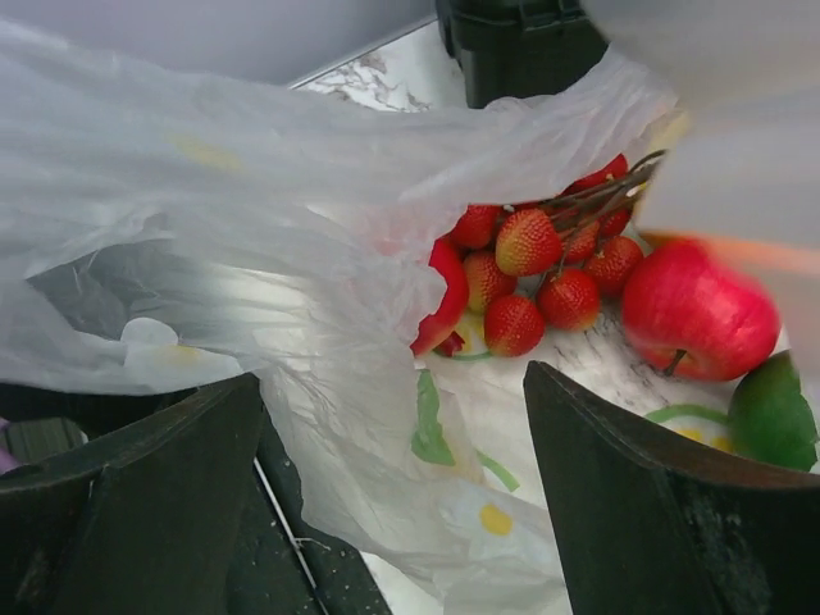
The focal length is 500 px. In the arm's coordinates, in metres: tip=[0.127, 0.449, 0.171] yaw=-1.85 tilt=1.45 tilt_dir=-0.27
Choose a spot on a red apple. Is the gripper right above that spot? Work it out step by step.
Red apple: at (697, 308)
Spot straight below the gripper: (434, 499)
Offset right in the picture ≈ 0.141 m
Offset up in the picture ≈ 0.074 m
Picture right, in the arm's axes = (cos(yaw), sin(yaw)) = (cos(-1.85), sin(-1.85)) = (-0.276, -0.961)
Picture up, in the arm's axes = (-sin(yaw), cos(yaw)) = (0.961, -0.276)
Move = offset right * picture right + offset up * picture up = 0.141 * (-0.276, -0.961) + 0.074 * (0.961, -0.276) = (0.032, -0.156) m
New position = tip + move = (0.127, 0.449) + (0.032, -0.156) = (0.159, 0.293) m
Length of the move = sqrt(0.032^2 + (-0.156)^2) = 0.159 m
Lined up (within 0.02 m)? 0.159 >= 0.02, so no
